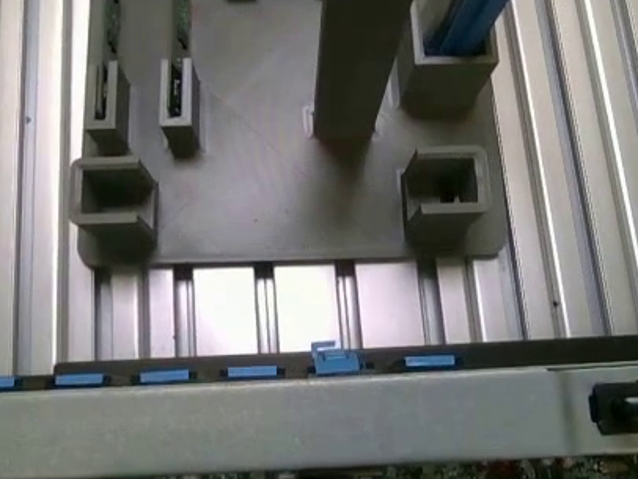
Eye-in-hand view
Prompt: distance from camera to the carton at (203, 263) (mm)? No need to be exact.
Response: not visible

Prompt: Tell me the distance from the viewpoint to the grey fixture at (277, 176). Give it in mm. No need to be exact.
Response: 306 millimetres

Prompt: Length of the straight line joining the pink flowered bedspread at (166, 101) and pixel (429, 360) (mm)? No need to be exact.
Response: not found

